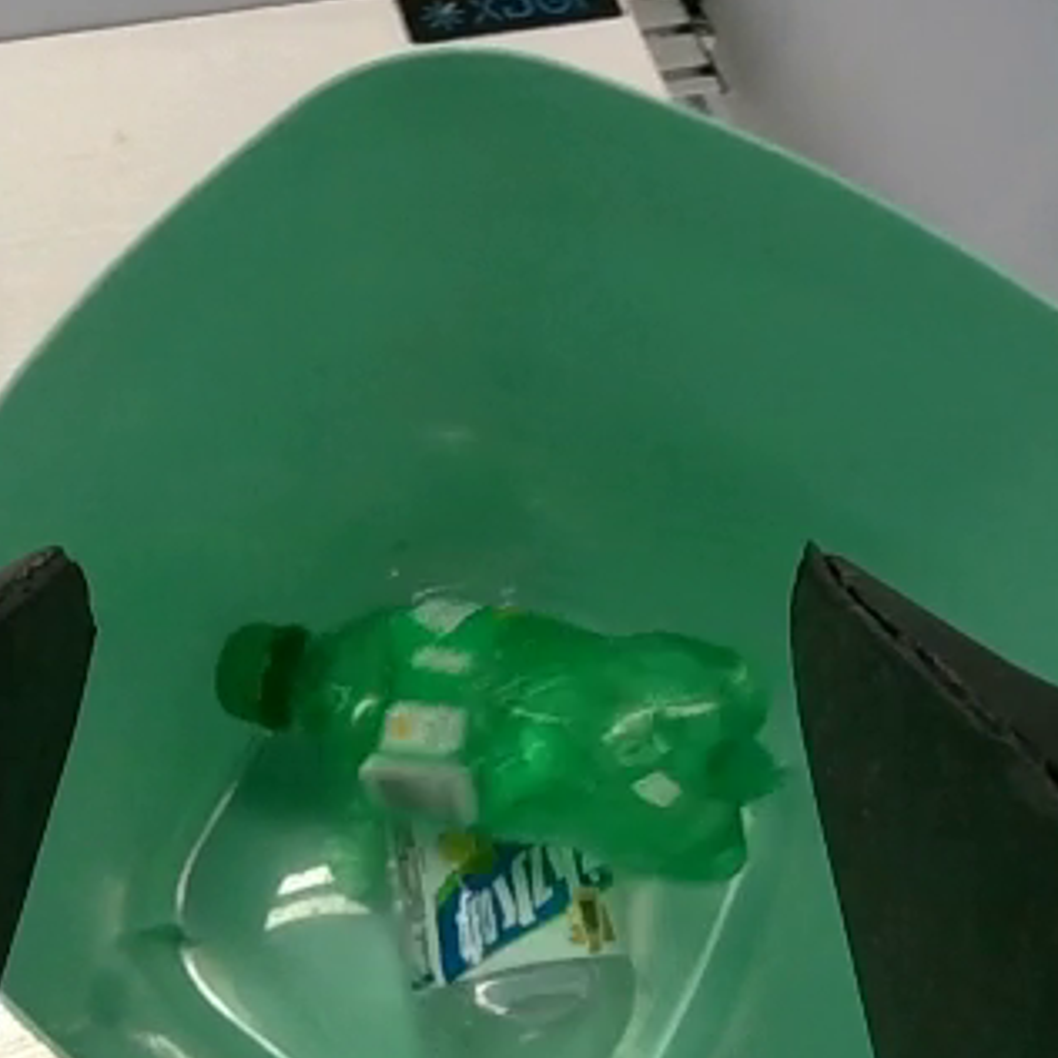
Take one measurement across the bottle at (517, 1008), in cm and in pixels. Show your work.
Physical size ≈ 6.8 cm
Endpoints: (419, 1027), (633, 988)
Size in pixels = √((633 − 419)² + (1027 − 988)²) = 218 px
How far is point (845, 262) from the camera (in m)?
0.288
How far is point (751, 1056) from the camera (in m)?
0.408
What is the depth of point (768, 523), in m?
0.349
